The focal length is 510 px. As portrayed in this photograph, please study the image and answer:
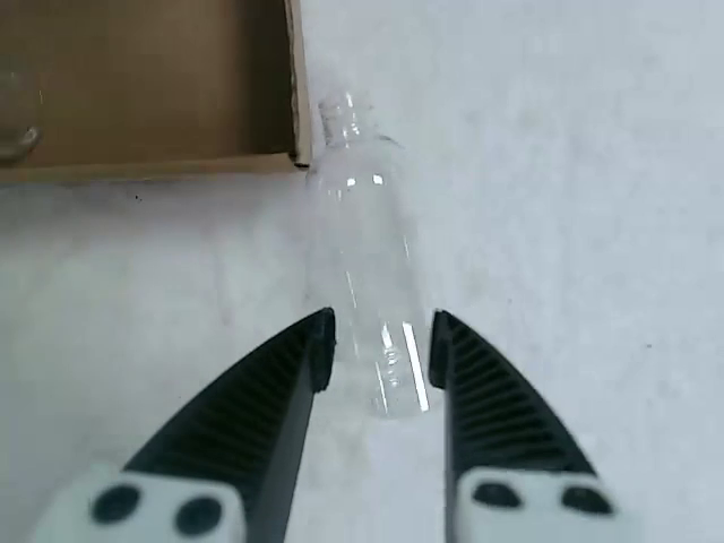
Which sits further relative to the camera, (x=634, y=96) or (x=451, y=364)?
(x=634, y=96)

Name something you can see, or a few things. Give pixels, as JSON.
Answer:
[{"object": "uncapped clear bottle", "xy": [373, 259]}]

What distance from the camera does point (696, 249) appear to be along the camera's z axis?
22.7 centimetres

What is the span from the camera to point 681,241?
0.743 feet

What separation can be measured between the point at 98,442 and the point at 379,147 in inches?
7.12

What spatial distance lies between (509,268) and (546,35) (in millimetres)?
100

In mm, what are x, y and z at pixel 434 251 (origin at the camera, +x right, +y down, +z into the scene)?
(28, -9, 224)

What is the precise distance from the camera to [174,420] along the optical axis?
9.4cm

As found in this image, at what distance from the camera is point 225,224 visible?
0.223 metres

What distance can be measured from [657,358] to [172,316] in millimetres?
218

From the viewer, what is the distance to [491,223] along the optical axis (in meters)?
0.224

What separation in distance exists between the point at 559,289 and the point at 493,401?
0.456 feet

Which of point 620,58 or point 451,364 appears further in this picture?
point 620,58

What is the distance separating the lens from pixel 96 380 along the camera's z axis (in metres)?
0.227

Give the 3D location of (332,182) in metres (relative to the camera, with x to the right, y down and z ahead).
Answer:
(-0.017, -0.038, 0.217)

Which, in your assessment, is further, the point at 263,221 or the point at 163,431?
the point at 263,221

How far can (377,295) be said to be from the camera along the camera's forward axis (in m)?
0.224

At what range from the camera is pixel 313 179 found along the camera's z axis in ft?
0.714
